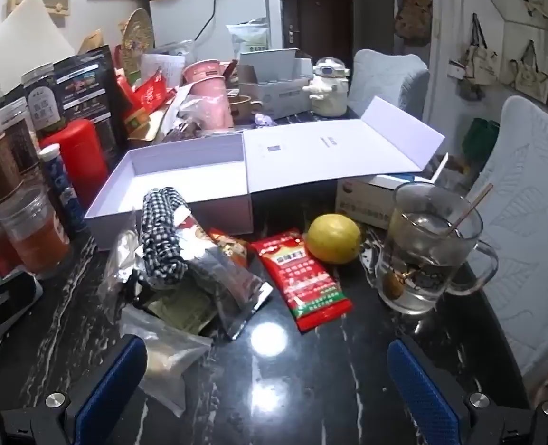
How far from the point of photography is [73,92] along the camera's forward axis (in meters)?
0.404

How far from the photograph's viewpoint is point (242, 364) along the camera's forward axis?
0.764 ft

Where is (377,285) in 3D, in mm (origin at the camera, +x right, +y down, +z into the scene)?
(110, 65, 291)

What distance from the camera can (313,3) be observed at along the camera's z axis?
3.001 metres

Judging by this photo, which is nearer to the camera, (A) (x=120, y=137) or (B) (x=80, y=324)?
(B) (x=80, y=324)

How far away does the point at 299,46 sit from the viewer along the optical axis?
3387 mm

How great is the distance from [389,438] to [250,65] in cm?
74.1

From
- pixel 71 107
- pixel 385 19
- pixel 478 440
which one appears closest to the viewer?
pixel 478 440

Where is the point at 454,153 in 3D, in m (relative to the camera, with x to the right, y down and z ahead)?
(1.407, -0.569, 1.935)

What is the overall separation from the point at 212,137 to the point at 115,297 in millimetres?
340

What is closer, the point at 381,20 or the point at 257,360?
the point at 257,360

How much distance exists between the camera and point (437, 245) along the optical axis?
0.663 ft

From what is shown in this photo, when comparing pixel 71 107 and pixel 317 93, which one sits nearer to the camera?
pixel 71 107

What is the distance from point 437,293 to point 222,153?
0.429 metres

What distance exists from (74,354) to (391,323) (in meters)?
0.328

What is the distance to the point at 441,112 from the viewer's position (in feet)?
5.770

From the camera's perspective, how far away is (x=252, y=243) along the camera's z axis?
0.353 meters

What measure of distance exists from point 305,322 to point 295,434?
0.348 feet

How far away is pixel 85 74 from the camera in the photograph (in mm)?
405

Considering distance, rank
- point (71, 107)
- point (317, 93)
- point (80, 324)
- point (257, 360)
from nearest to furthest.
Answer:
point (257, 360), point (80, 324), point (71, 107), point (317, 93)

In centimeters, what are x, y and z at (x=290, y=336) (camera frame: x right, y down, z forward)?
(1.5, 10.4, 25.4)

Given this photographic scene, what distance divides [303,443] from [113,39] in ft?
3.845

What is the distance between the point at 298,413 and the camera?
19.5cm
